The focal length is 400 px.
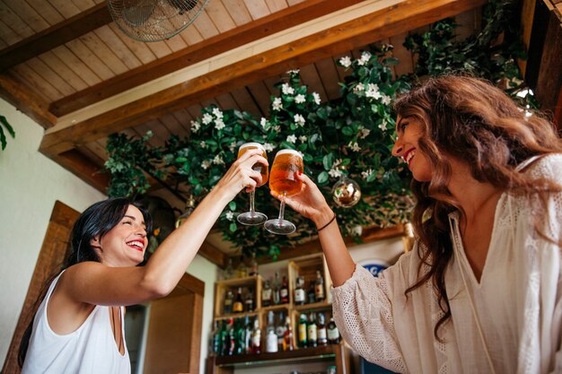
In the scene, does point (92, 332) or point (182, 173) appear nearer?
point (92, 332)

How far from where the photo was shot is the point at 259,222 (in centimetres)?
134

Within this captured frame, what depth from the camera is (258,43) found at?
7.89 ft

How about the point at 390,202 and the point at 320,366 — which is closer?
the point at 390,202

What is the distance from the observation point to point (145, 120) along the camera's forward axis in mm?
2666

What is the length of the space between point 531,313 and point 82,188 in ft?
10.7

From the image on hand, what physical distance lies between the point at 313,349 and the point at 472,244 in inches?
113

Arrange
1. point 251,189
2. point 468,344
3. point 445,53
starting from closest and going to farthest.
point 468,344 < point 251,189 < point 445,53

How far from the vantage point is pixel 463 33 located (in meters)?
2.32

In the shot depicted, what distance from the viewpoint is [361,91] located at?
2.07m

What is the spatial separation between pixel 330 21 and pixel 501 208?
166 centimetres

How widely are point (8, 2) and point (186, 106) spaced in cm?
108

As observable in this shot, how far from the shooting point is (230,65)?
2434mm

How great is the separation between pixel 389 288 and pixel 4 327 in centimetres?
247

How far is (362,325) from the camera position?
44.7 inches

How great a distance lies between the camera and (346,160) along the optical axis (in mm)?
2236

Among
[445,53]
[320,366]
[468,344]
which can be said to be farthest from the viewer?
[320,366]

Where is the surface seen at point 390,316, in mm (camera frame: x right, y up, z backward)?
(303, -359, -1123)

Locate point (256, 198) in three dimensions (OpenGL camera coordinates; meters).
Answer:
(-0.15, -0.07, -2.53)

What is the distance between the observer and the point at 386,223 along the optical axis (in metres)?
3.47

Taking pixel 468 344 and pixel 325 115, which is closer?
pixel 468 344

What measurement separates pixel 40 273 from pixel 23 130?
99cm

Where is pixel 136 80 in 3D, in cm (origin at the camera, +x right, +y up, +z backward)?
(-96, 71, -268)
